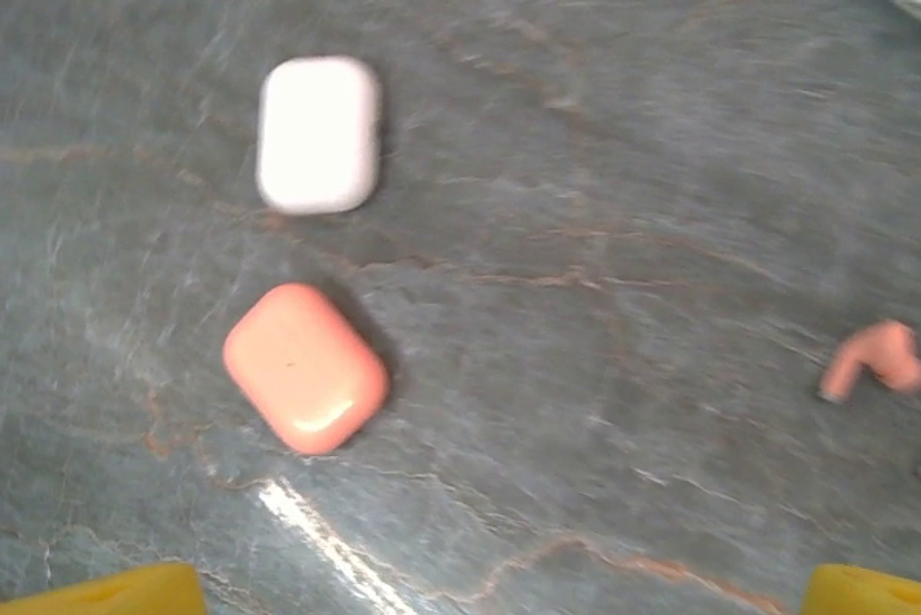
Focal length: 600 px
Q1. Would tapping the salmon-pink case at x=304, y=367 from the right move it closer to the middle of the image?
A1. no

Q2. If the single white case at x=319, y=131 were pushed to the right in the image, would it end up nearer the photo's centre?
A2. yes

